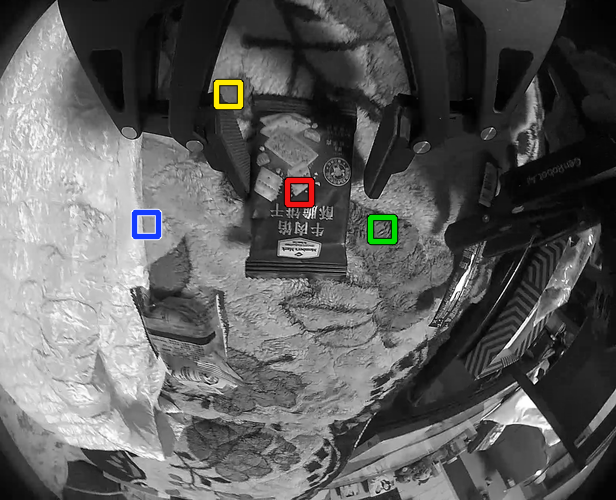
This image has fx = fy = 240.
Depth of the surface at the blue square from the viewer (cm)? 12.0cm.
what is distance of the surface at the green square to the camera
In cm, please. 13.1cm.
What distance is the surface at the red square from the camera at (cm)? 10.9cm.
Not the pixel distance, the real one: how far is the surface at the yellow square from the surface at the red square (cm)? 6.7cm.
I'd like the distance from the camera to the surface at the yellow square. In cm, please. 10.0cm.
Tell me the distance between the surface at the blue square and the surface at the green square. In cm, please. 14.2cm.
